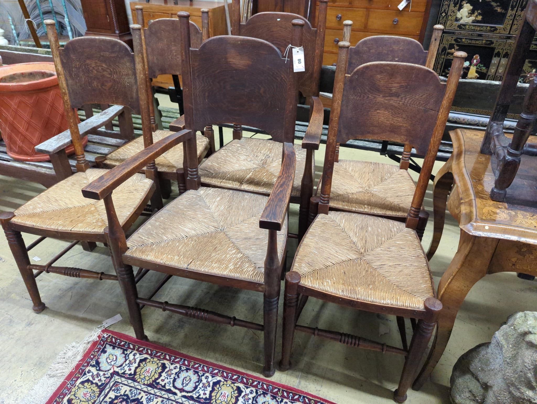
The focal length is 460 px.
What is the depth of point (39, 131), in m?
2.320
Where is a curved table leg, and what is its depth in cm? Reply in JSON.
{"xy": [456, 292], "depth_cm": 140.2}
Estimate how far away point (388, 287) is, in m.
1.453
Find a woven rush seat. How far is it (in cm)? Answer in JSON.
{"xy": [209, 235], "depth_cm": 165.1}
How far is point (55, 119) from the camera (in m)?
2.362
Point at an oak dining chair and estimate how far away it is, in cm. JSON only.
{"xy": [374, 240], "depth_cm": 164.7}
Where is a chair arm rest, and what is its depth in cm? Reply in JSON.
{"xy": [132, 165], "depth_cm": 157.3}
